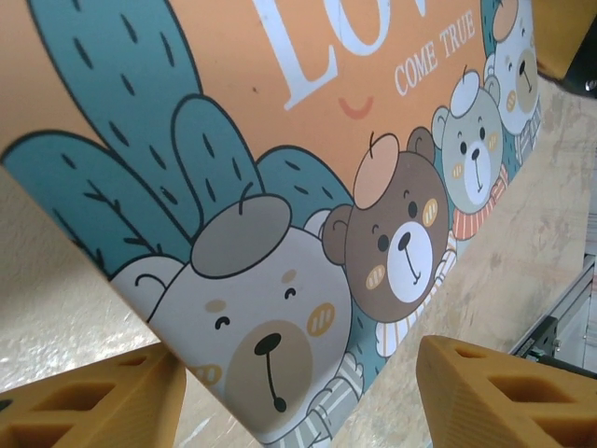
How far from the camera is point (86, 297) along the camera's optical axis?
4.68 inches

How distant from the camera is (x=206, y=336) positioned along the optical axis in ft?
0.218

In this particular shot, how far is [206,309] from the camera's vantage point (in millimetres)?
66

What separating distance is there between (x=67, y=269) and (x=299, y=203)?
3.34 inches

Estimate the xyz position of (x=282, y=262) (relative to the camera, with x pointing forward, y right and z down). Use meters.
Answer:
(0.075, -0.003, 0.008)

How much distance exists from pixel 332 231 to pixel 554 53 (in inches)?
5.99

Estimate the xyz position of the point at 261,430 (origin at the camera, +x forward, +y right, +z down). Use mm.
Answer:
(78, -7, 45)

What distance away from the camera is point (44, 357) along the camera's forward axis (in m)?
0.114

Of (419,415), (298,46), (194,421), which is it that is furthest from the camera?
(419,415)

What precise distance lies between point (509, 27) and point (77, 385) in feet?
0.531

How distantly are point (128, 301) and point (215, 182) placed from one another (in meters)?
0.024

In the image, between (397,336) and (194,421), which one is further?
(194,421)

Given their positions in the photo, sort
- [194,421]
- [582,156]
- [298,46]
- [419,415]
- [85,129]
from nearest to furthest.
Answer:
1. [85,129]
2. [298,46]
3. [194,421]
4. [419,415]
5. [582,156]

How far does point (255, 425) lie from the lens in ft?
0.251

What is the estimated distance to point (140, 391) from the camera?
7.0 centimetres

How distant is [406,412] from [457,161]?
0.225 meters

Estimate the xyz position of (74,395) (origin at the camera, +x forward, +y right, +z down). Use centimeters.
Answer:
(7.2, -4.4, 3.5)

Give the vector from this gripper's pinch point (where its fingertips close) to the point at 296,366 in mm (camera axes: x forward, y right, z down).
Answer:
(-12, 0, -2)

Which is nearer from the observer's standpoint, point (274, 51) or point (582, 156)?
point (274, 51)

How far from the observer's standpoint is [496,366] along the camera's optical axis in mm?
73

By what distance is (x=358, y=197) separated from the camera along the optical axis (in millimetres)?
87

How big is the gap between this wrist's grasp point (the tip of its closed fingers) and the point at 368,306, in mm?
22

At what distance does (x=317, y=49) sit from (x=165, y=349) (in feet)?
0.245

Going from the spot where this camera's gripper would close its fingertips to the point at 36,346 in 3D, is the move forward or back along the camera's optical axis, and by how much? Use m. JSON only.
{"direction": "forward", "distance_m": 0.018}

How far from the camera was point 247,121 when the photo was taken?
0.212 feet

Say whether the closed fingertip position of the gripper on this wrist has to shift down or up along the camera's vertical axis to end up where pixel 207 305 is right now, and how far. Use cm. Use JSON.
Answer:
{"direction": "up", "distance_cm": 1.9}

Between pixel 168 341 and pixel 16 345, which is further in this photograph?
pixel 16 345
